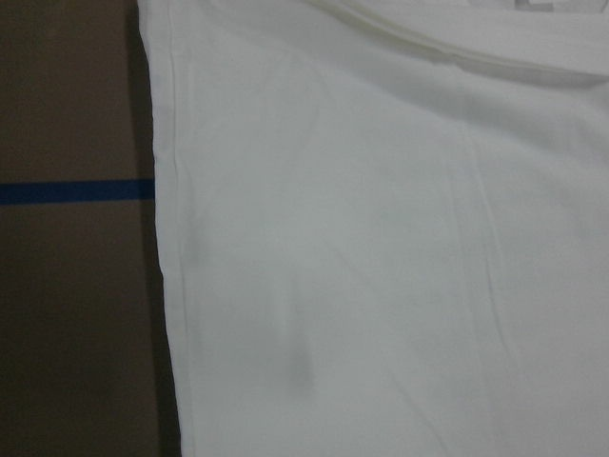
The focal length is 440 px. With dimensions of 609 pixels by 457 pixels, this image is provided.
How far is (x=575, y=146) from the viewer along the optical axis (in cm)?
27.4

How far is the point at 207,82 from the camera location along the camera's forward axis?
22.6 centimetres

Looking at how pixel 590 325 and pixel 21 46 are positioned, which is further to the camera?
pixel 590 325

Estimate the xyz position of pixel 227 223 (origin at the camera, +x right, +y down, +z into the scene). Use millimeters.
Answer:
(-37, -4, 215)

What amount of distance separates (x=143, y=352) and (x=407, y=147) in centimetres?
17.3

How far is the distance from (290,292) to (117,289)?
0.265ft

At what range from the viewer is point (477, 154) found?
25.9 centimetres

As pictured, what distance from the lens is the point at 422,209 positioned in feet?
0.81

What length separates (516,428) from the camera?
9.46 inches

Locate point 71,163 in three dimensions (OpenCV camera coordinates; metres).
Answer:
(-0.110, -0.032, 0.208)

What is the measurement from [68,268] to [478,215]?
214 millimetres

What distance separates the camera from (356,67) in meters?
0.25

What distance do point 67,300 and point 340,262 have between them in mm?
130

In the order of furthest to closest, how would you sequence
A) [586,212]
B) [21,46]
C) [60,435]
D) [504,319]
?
[586,212], [504,319], [21,46], [60,435]

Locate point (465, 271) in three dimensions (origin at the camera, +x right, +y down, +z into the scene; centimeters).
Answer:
(9.0, 2.3, 24.8)

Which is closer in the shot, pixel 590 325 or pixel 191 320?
pixel 191 320

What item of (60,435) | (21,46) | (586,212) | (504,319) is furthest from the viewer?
(586,212)

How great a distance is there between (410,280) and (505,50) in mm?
155

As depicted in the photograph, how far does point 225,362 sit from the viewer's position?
205 mm

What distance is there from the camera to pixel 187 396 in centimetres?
20.0

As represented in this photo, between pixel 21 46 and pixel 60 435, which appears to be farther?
pixel 21 46

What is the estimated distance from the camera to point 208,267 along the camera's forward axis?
20.9 centimetres

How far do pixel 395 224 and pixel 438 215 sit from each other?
0.03 meters
